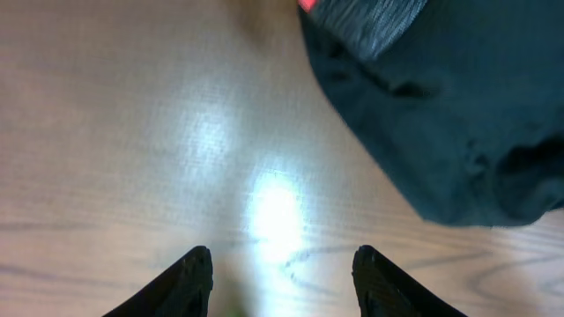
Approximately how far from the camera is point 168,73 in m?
0.180

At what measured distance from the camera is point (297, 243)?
256mm

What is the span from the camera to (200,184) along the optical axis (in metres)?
0.220

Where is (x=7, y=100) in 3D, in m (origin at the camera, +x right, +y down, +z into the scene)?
(-0.175, -0.037, 0.179)

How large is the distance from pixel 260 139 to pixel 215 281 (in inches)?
5.96

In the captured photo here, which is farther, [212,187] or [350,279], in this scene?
[350,279]

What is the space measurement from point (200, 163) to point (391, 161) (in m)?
0.145

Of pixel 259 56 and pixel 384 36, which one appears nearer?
pixel 384 36

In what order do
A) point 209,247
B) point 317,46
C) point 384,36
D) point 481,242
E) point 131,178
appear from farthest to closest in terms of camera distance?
1. point 481,242
2. point 209,247
3. point 131,178
4. point 317,46
5. point 384,36

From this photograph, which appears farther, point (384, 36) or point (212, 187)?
point (212, 187)

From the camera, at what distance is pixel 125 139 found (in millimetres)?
198

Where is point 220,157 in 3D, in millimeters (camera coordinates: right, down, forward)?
(-47, -1, 211)

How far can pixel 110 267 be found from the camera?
0.251 m

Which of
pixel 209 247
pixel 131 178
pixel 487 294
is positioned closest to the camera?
pixel 131 178

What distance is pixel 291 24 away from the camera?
0.174 meters

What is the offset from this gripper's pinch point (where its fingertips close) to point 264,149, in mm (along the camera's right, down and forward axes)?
(-13, -40, 116)

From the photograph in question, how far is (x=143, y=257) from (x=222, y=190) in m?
0.101

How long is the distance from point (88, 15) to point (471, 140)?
0.892ft

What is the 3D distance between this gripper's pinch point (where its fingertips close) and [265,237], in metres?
0.159

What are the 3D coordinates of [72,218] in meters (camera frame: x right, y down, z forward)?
(-0.167, 0.047, 0.223)

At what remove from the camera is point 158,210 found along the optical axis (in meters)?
0.227

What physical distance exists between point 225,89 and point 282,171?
74 mm

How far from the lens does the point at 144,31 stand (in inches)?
6.64

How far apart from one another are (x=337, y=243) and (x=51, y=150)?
23.4 centimetres

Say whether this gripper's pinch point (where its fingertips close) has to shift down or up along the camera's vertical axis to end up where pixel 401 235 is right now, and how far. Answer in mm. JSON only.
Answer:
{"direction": "down", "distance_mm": 37}

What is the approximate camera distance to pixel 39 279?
0.817 feet

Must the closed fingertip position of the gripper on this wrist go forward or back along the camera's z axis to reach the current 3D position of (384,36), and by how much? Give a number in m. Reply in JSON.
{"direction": "forward", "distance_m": 0.020}
